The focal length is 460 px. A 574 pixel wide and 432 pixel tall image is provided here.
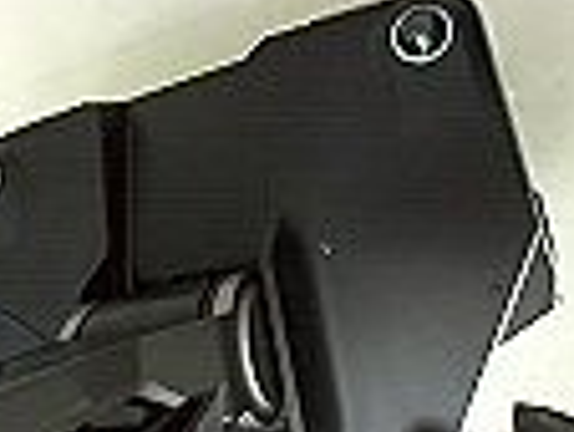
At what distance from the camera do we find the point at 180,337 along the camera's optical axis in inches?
12.16

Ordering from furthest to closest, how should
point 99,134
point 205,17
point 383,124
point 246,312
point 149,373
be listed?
point 205,17 → point 99,134 → point 383,124 → point 246,312 → point 149,373

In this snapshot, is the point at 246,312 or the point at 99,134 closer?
the point at 246,312

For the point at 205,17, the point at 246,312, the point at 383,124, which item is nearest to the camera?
the point at 246,312

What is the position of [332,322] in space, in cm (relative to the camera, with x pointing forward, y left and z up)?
(40.2, -4.0, -9.3)

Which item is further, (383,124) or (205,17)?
(205,17)

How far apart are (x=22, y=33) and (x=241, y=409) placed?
91.5cm

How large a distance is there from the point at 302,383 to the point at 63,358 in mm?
199

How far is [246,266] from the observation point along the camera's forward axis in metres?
0.47

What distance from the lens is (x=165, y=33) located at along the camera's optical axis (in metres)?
0.83

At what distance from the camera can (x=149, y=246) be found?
0.52 metres

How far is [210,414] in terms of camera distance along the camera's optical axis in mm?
123

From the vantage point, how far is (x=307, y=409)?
0.39 meters

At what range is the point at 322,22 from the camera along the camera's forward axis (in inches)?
17.51

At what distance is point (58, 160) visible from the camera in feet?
1.81

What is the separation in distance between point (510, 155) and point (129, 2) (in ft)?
2.46

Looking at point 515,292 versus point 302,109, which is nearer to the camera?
point 515,292

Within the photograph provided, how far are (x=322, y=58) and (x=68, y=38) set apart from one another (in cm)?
66.7

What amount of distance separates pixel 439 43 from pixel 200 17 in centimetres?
53.2

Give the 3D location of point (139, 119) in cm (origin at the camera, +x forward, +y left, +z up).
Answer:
(57.1, 18.1, 11.9)

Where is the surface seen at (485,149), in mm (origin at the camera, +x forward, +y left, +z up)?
(390, -170, 57)

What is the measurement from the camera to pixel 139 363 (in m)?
0.28

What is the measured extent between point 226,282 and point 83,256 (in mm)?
227
